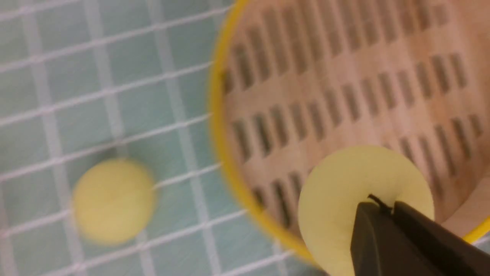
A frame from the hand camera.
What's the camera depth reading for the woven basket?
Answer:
Roughly 0.25 metres.
